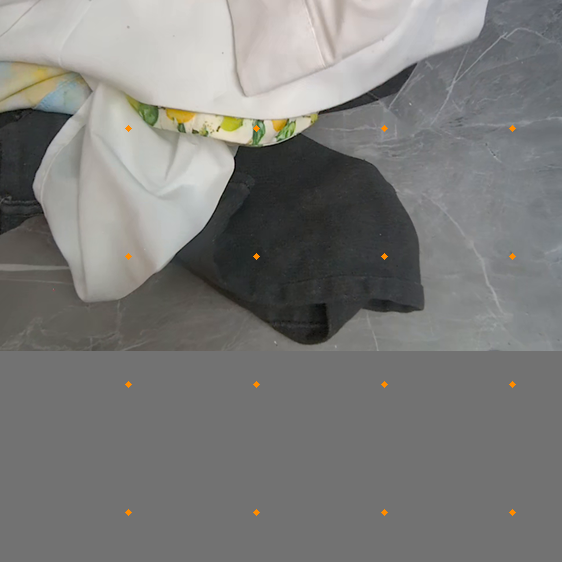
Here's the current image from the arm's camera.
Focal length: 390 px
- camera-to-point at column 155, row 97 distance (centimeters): 24
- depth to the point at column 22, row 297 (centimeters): 29
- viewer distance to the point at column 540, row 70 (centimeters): 36
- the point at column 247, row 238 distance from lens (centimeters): 26
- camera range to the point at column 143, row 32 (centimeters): 25
